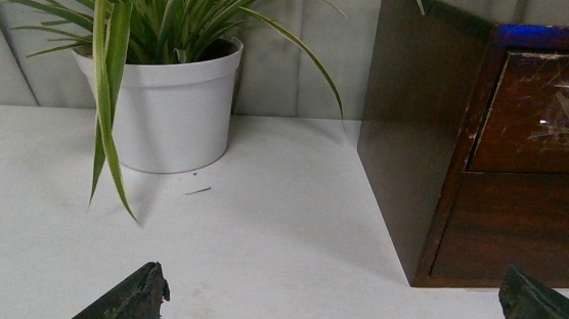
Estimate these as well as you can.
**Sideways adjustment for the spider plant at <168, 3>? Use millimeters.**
Maybe 121 mm to the left.

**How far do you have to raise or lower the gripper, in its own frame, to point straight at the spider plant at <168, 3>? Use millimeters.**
It's 39 mm up.

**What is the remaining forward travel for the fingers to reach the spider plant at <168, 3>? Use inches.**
About 13.0 in.

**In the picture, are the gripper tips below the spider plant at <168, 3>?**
Yes.

